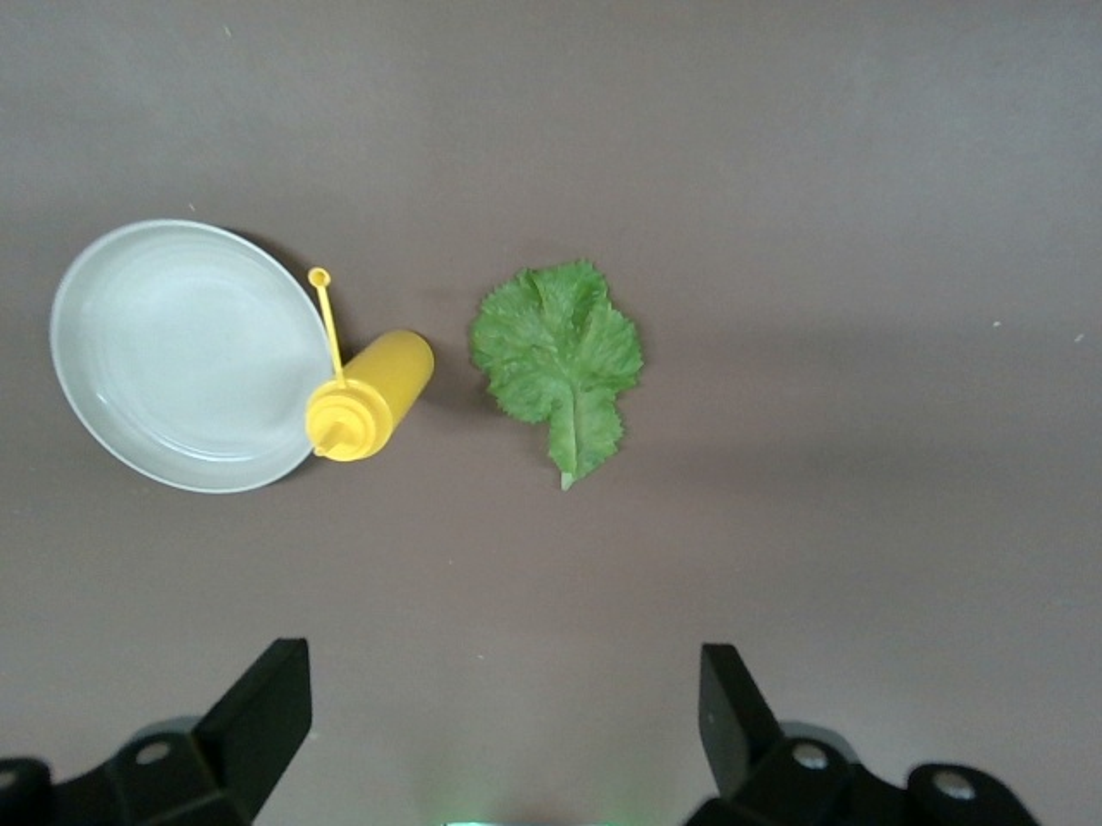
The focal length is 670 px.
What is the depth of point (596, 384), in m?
0.48
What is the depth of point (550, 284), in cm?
45.8
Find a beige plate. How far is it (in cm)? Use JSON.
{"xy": [171, 351], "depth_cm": 48.4}
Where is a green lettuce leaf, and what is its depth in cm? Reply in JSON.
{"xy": [562, 355], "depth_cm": 47.0}
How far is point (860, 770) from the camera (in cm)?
10.3
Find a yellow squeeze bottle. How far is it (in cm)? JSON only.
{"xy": [371, 396], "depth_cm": 35.8}
